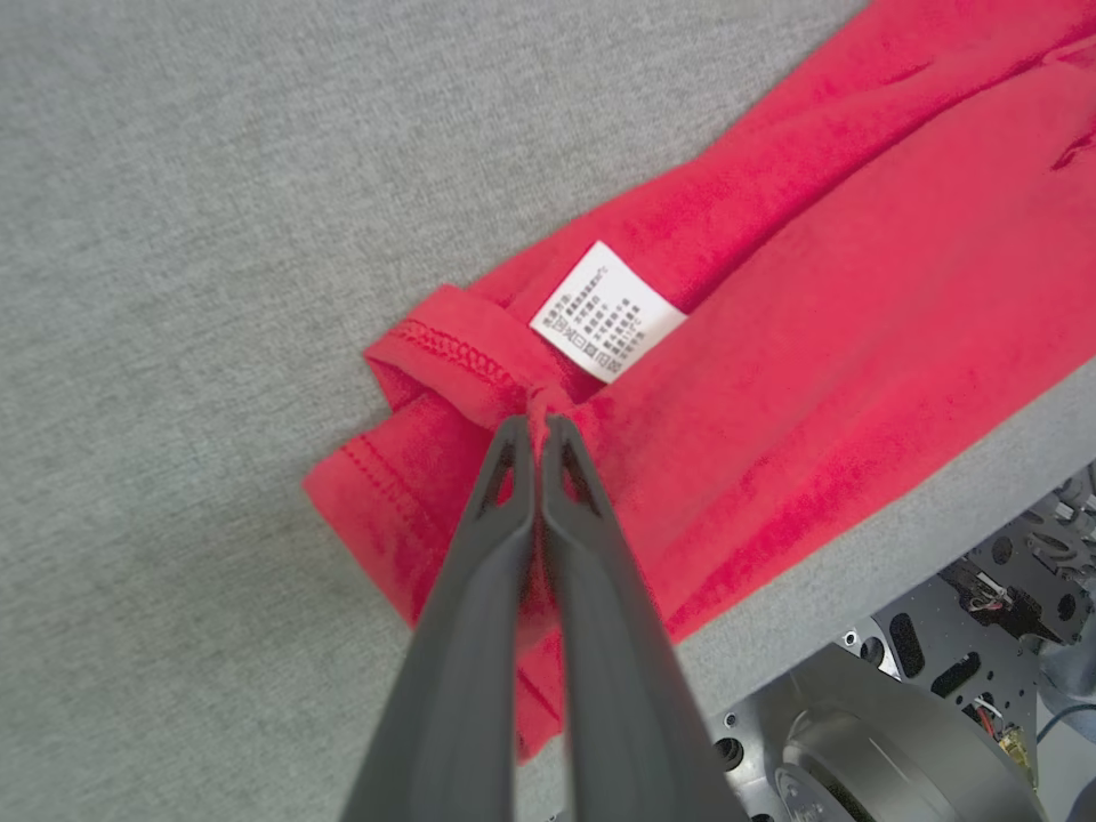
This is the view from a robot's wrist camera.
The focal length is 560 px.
**Question:** How wide do my fingers need to spread to hold the small white label?
[A] 3 cm
[B] 5 cm
**Answer:** [A] 3 cm

**Question:** Tell me how far into the scene the garment seen at <925, 192> sits, measured from the camera.
[A] 23 cm
[B] 15 cm
[C] 35 cm
**Answer:** [B] 15 cm

**Question:** what is distance between the small white label seen at <605, 317> and the garment seen at <925, 192>
[A] 3 cm
[B] 10 cm
[C] 7 cm
[D] 5 cm
**Answer:** [B] 10 cm

**Question:** Say the depth of the small white label.
[A] 9 cm
[B] 14 cm
[C] 6 cm
[D] 23 cm
**Answer:** [B] 14 cm

